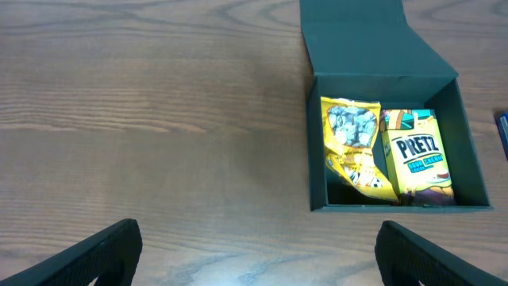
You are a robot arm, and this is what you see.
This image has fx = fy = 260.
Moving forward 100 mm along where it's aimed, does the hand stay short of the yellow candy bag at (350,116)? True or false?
true

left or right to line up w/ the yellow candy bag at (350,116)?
right

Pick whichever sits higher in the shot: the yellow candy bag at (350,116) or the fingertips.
the yellow candy bag at (350,116)

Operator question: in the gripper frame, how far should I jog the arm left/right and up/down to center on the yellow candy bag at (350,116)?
right: 141 mm; down: 61 mm

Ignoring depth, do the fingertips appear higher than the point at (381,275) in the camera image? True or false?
true

